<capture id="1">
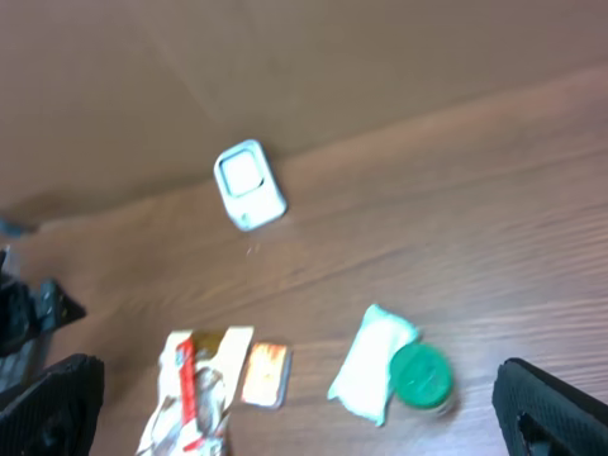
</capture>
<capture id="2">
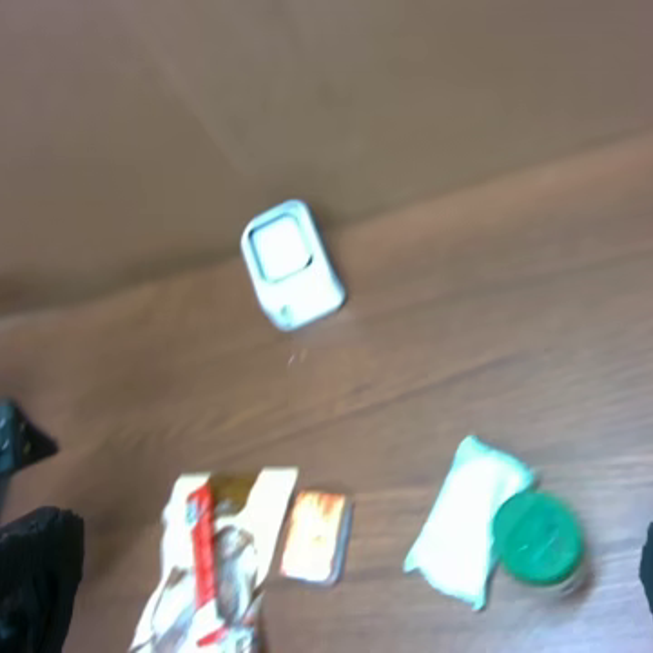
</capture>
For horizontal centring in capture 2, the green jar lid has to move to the left.
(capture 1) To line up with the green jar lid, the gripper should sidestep right.
